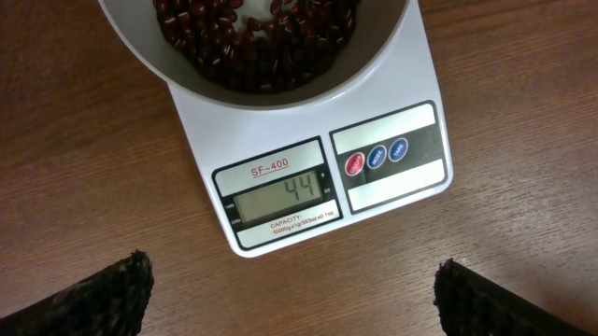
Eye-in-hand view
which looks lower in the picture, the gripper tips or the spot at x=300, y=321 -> The spot at x=300, y=321
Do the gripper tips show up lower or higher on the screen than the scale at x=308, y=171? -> Lower
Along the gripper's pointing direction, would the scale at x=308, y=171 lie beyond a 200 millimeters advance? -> No
